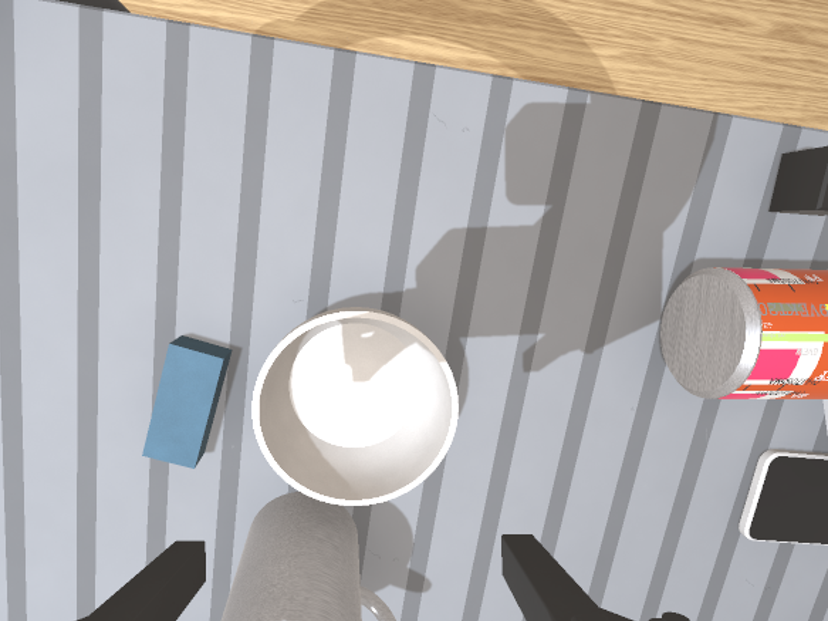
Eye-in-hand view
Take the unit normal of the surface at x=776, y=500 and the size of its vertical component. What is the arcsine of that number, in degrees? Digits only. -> 90
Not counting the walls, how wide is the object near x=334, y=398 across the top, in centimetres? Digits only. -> 10.4
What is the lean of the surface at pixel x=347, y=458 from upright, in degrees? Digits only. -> 28
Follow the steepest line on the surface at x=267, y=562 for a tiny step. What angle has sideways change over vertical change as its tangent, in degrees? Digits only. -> 0
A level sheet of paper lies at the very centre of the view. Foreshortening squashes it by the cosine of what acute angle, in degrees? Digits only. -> 12
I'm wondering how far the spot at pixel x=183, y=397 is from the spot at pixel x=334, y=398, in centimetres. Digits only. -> 8.9
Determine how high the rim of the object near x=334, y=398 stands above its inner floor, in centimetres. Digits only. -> 4.4
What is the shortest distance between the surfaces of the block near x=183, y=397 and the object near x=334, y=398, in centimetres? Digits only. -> 2.5
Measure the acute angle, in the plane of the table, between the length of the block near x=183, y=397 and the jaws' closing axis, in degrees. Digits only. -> 70
